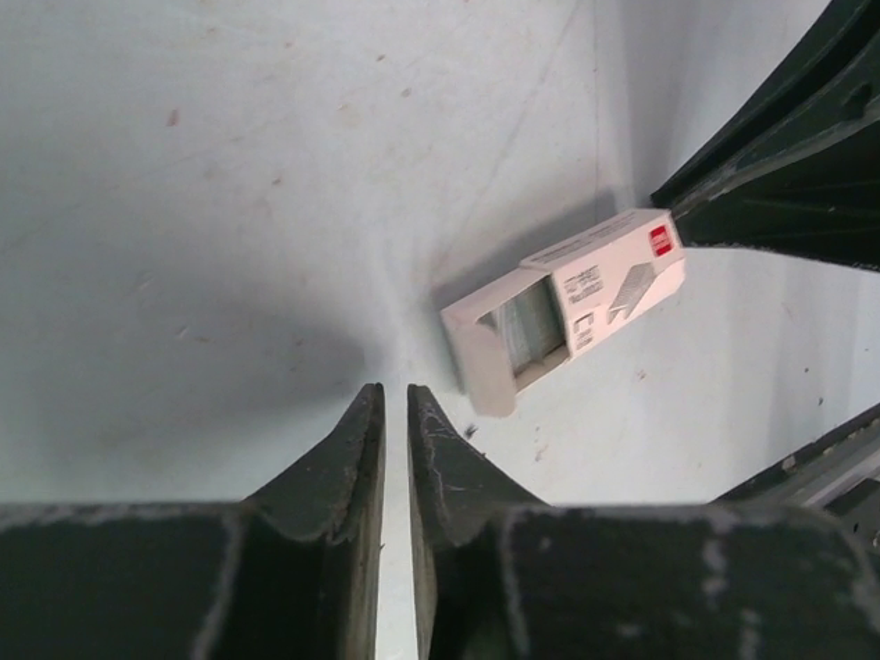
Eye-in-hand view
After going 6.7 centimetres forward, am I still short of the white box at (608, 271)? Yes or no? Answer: No.
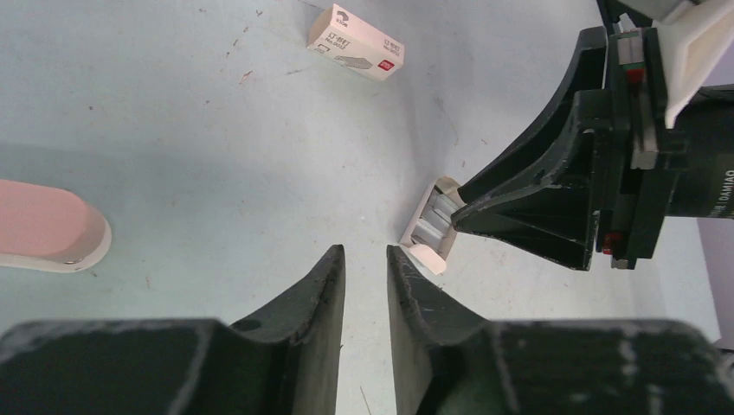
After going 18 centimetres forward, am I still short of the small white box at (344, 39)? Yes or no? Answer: No.
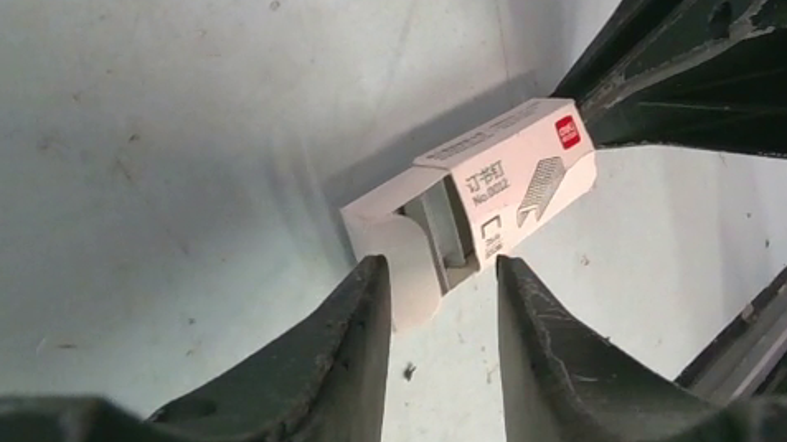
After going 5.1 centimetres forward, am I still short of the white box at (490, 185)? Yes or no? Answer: No.
